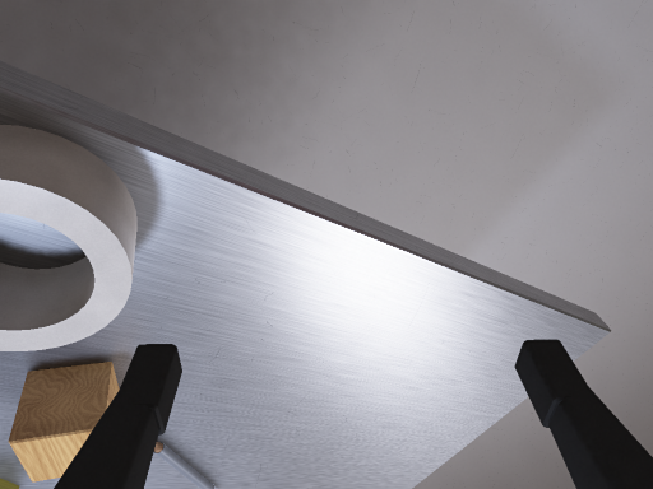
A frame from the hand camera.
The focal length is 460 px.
The vector from the block at pixel x=59, y=415 to the pen at pixel x=181, y=466 has a length of 17.9 cm.
The vector from the surface at x=82, y=382 to the surface at x=232, y=485 has a length of 27.0 cm.
The vector from the surface at x=111, y=268 to the surface at x=101, y=336 has a length of 11.9 cm.
The vector from the surface at x=181, y=276 to the surface at x=338, y=54 has a length of 71.1 cm.
From the viewpoint of this photo, the surface at x=111, y=268 is 23.0 cm away.
Depth-wise, of the surface at x=232, y=485 and the pen at pixel x=181, y=466, the nearer is the pen at pixel x=181, y=466.
The camera sees the block at pixel x=59, y=415 at a depth of 30.4 cm.
